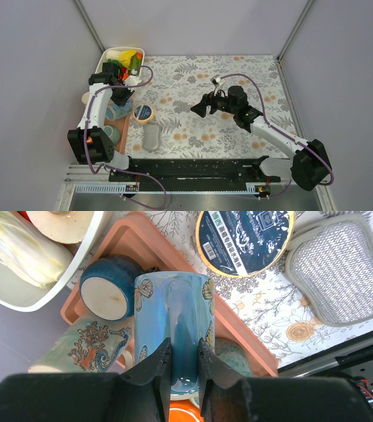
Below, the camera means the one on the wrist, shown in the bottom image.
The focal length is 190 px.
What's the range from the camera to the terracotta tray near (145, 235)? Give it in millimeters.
I'd say 227 millimeters.

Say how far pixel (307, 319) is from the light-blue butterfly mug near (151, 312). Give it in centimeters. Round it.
Estimated: 25 centimeters.

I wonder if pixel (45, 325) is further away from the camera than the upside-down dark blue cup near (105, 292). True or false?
True.

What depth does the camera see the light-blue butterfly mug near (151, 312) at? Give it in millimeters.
Its depth is about 159 millimeters.

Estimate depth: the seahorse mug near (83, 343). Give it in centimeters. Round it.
It's 24 centimeters away.

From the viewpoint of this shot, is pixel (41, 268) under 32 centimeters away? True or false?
True.

